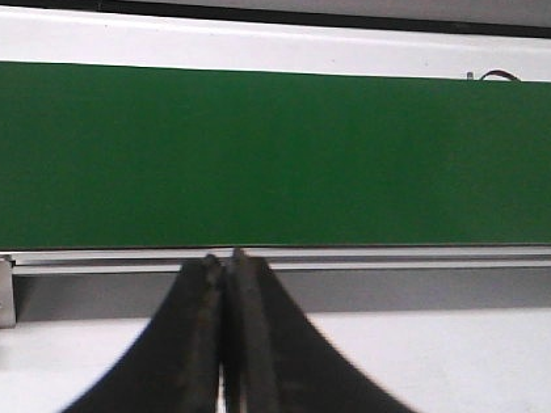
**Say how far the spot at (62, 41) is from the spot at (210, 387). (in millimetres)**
Roughly 512 mm.

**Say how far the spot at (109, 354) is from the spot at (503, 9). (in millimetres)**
Roughly 510 mm.

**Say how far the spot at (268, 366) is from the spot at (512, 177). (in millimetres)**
Roughly 379 mm.

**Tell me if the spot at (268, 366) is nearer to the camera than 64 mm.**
No.

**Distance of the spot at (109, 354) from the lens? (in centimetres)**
Roughly 37.0 cm.

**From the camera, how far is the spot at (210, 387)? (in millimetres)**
Roughly 80 mm.

